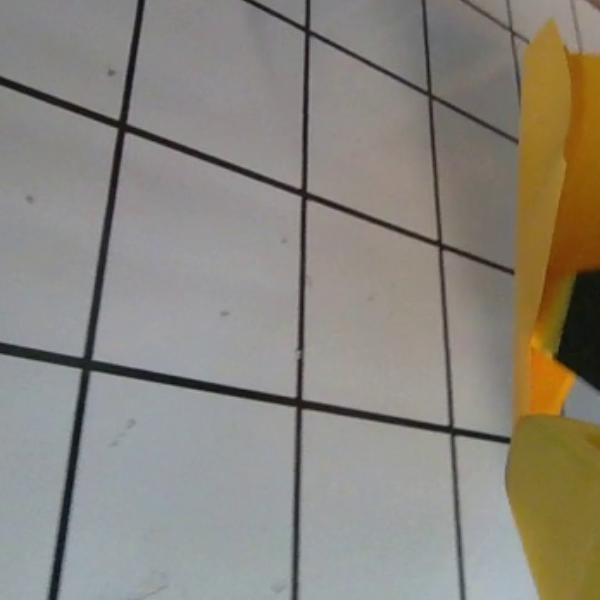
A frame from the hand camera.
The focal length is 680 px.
Q1. Question for the scene: gripper goes 24 centimetres ahead in its facing direction — is the paper plane near [581, 154] still beyond it?
A1. nope

Q2. How far do the fingertips need to slide left or right to match up with the paper plane near [581, 154]? Report lengths in centimetres. A rough figure will do. Just the number. Count right as positive.
A2. 14

